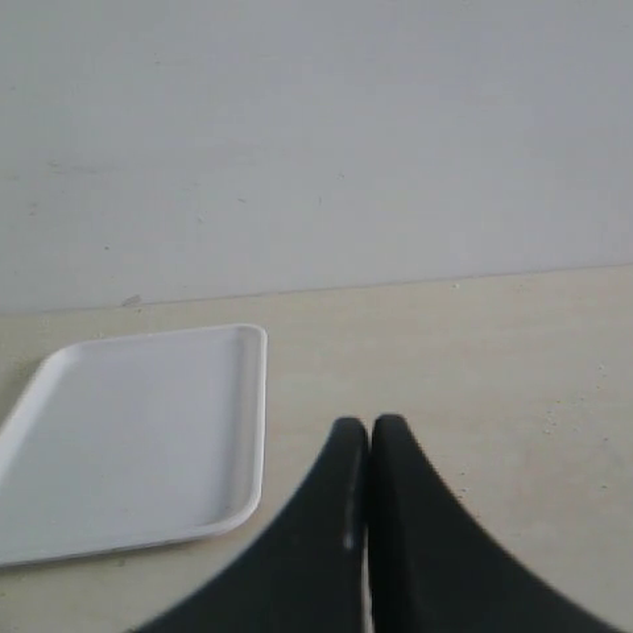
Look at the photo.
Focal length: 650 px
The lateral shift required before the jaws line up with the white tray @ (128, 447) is 0.17 m to the left.
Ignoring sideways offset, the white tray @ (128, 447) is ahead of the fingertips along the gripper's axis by 0.30 m.
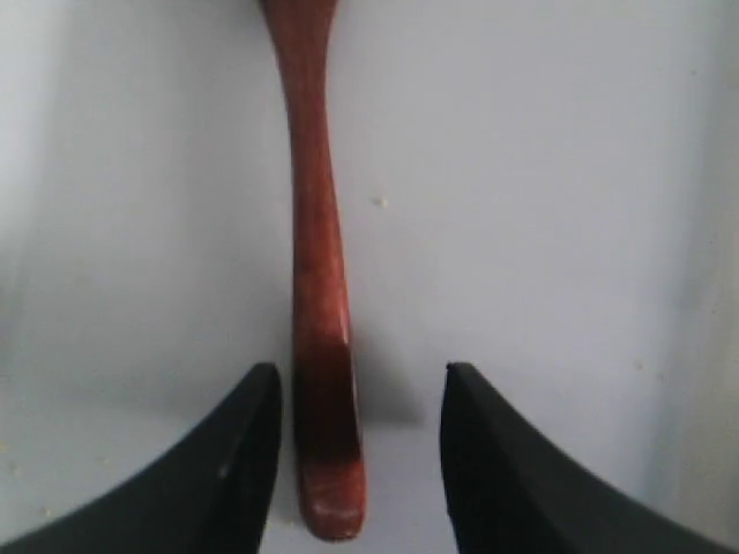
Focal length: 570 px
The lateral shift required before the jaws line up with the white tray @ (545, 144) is 0.04 m to the right.
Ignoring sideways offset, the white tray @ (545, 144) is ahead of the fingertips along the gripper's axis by 0.03 m.
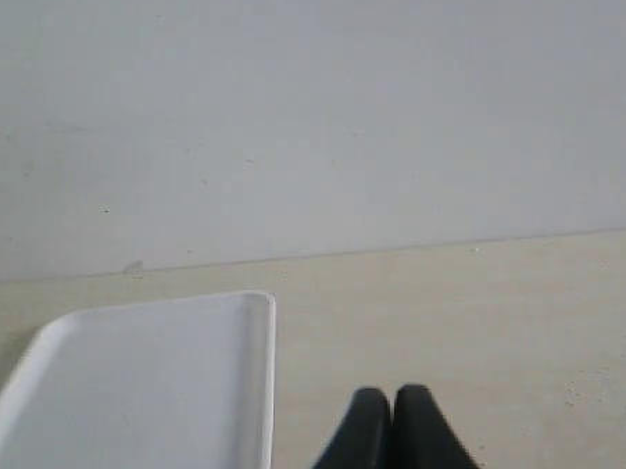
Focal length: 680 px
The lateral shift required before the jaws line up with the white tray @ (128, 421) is 0.18 m to the left.
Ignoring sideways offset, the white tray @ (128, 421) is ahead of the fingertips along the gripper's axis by 0.30 m.
